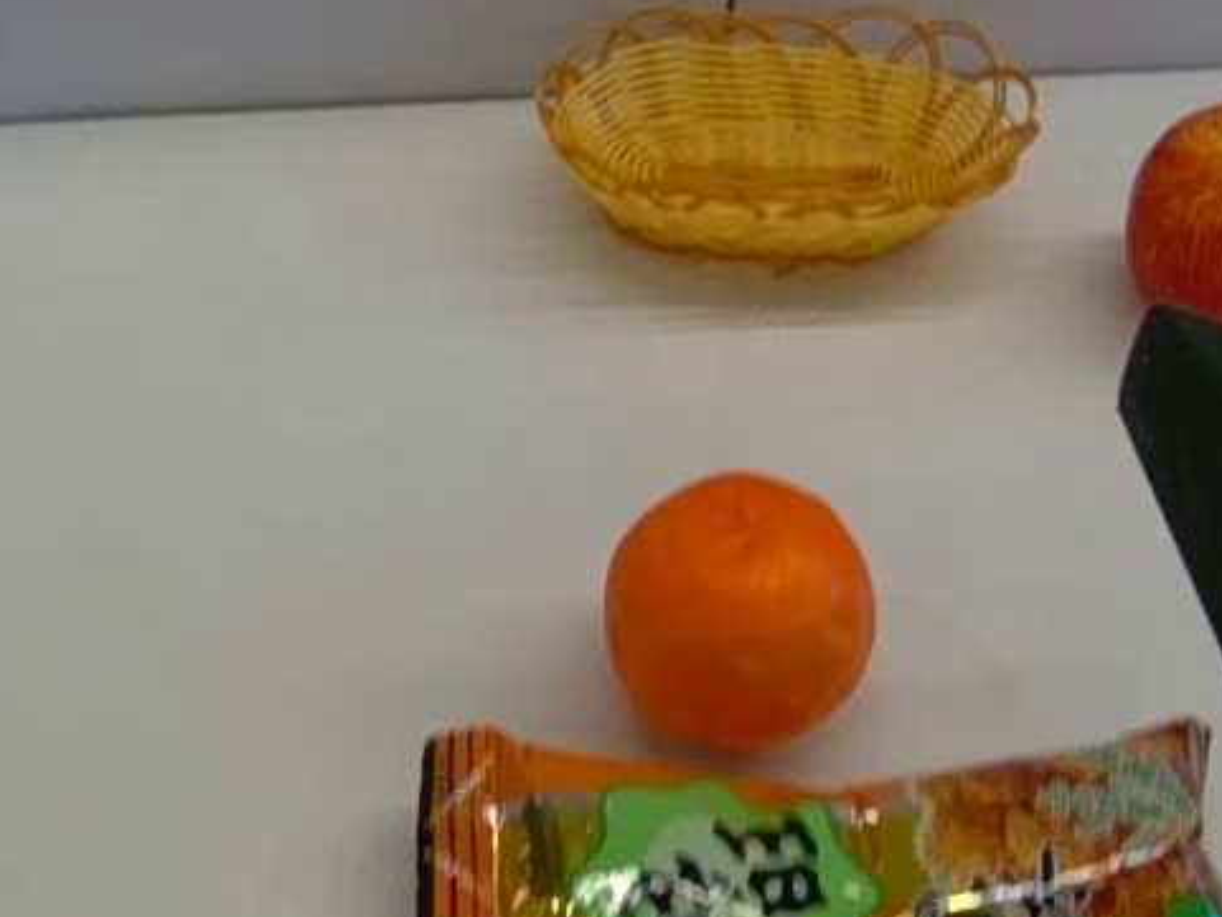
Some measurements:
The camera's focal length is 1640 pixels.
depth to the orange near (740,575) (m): 0.44
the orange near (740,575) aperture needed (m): 0.07
